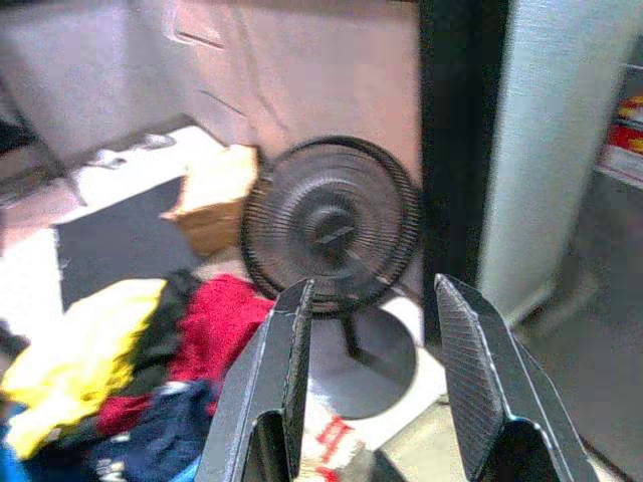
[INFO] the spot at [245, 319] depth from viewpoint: 49.6 centimeters
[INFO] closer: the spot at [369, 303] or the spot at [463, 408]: The spot at [463, 408]
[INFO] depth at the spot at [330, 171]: 66.1 centimeters
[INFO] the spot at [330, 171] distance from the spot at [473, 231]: 25.6 centimeters
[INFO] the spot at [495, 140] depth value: 55.9 centimeters
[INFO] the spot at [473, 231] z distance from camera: 67.3 centimeters
